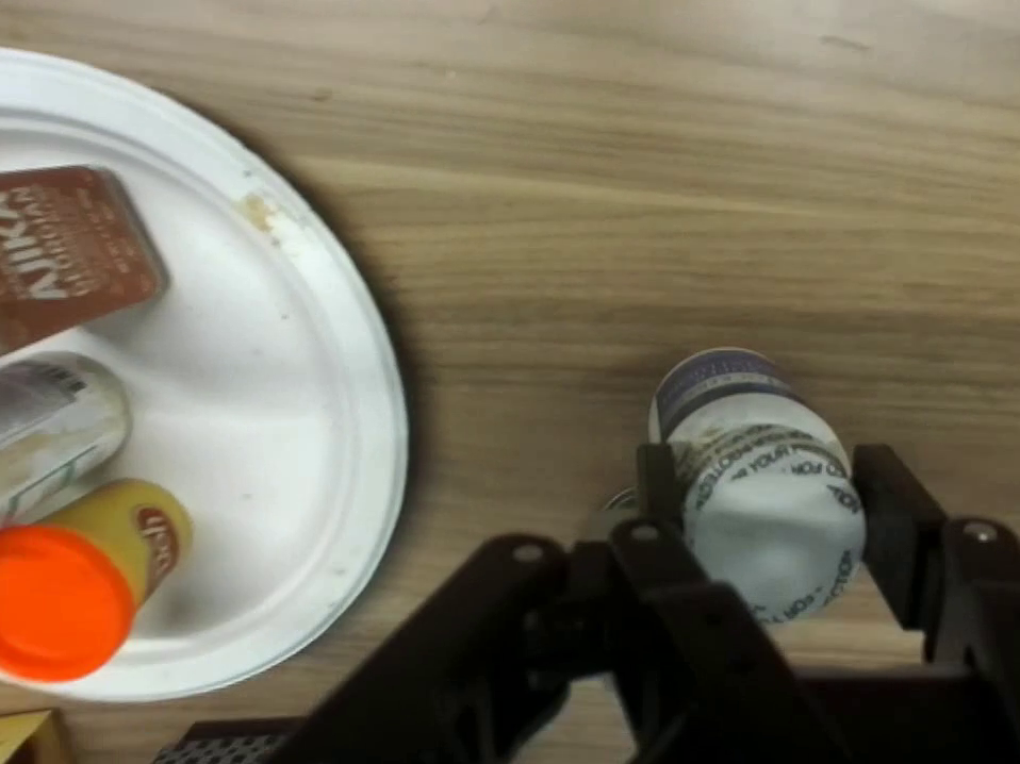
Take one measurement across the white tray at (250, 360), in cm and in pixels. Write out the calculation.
True span ≈ 19.9 cm
Opposite edges: (132, 82), (247, 676)
Span in pixels = √((247 - 132)² + (676 - 82)²) = 605 px
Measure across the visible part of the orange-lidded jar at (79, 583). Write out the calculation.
True span ≈ 4.3 cm
Opposite edges: (37, 524), (122, 643)
Span in pixels = √((122 - 37)² + (643 - 524)²) = 146 px
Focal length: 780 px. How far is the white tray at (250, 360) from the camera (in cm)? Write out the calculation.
Distance = focal length × true span / span in pixels = 780 × 19.9 / 605 = 25.7 cm
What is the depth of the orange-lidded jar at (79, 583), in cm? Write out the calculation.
Distance = focal length × true span / span in pixels = 780 × 4.3 / 146 = 23.0 cm
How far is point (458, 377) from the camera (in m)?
0.267
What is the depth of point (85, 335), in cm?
25.8
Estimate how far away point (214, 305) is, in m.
0.255
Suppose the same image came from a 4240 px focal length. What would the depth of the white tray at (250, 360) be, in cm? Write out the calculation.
Distance = focal length × true span / span in pixels = 4240 × 19.9 / 605 = 139.5 cm
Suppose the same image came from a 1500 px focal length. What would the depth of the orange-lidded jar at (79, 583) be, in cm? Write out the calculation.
Distance = focal length × true span / span in pixels = 1500 × 4.3 / 146 = 44.2 cm
